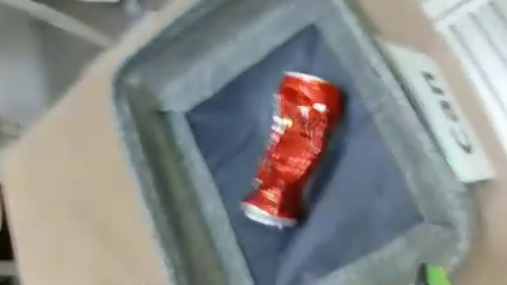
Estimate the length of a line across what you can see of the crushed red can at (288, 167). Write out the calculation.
True size ≈ 12.2 cm
Opposite edges: (269, 225), (318, 78)
Size in pixels = sqrt((318 - 269)^2 + (225 - 78)^2) = 155 px
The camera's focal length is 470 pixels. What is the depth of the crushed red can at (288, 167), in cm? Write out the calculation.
Depth = focal length * true size / size in pixels = 470 * 12.2 / 155 = 37.0 cm
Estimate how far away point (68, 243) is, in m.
0.574
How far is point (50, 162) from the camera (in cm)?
61.8
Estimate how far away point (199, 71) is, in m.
0.465
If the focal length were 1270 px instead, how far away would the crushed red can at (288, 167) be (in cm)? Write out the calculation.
Depth = focal length * true size / size in pixels = 1270 * 12.2 / 155 = 100.0 cm
